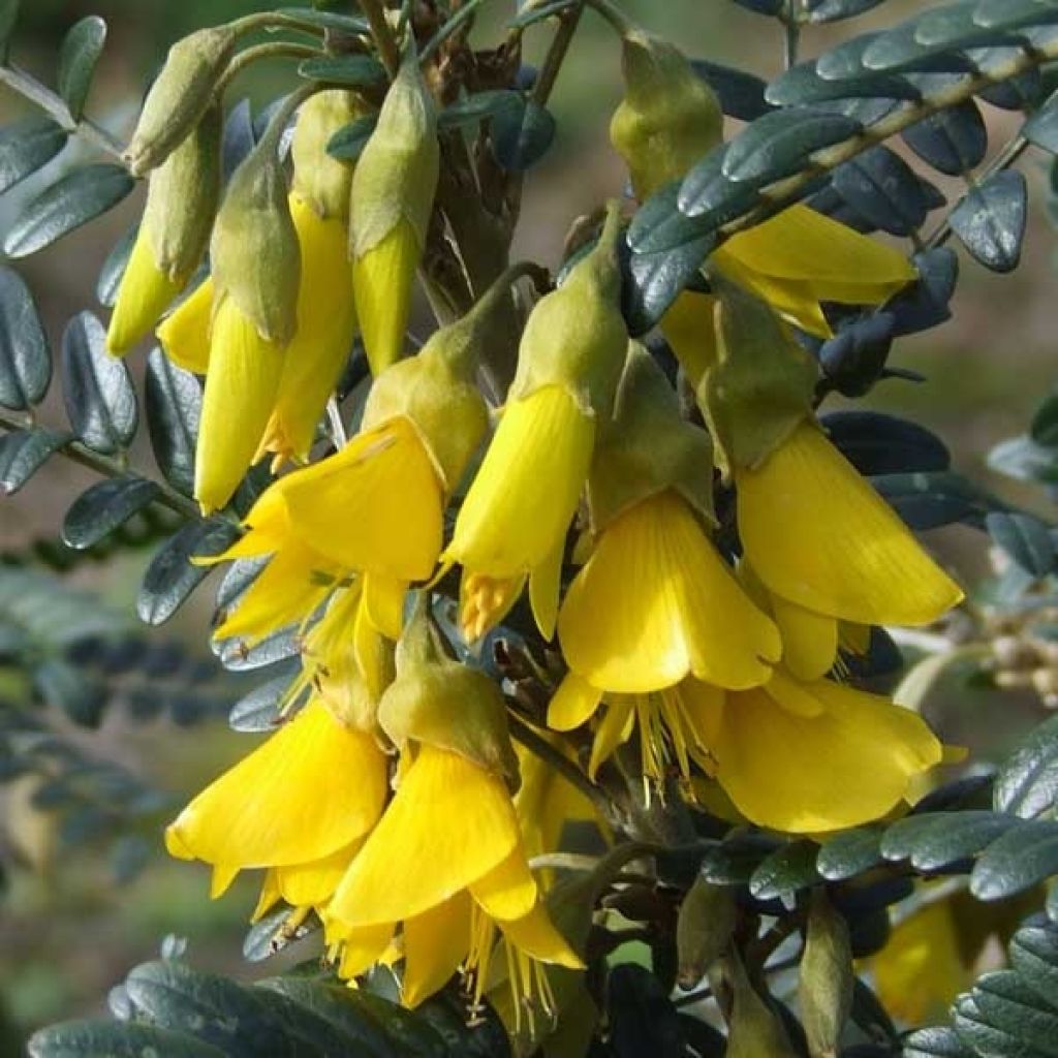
The vector from the drooping flower cluster at x=524, y=528 to the yellow petal at x=314, y=335 has a length of 1.2 inches.
The vector from the spot at pixel x=797, y=255 to the small oval leaflet at x=96, y=387 has a length of 3.2 inches.
The vector from the flower bud at x=394, y=214 to the hanging yellow bell flower at x=542, y=447 has a length of 0.9 inches.
The vector from the spot at pixel x=533, y=144 to the spot at pixel x=318, y=479 has a length of 1.5 inches.
Seen from the camera, the yellow petal at x=314, y=335 lies at a depth of 11.0 inches.
The distance between the lens and the flower bud at x=394, y=214 is 10.6 inches.
Of the pair the small oval leaflet at x=96, y=387 and the drooping flower cluster at x=524, y=528, the one farther out is the small oval leaflet.
Measured from the camera, the hanging yellow bell flower at x=542, y=447 is 10.4 inches away.
